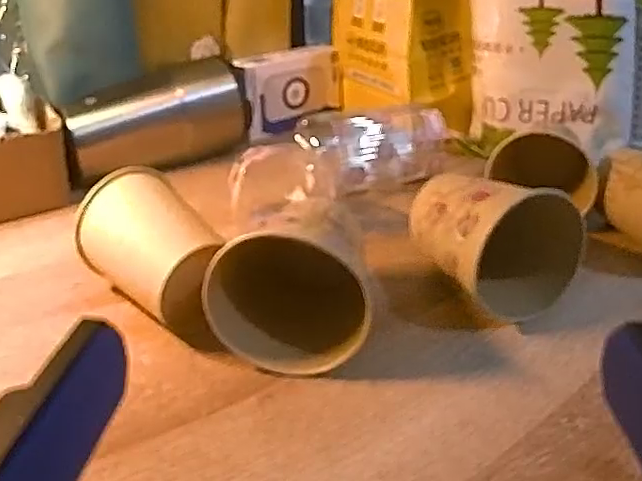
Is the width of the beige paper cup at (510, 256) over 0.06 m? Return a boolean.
True

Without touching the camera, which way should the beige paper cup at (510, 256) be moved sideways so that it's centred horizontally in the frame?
Left

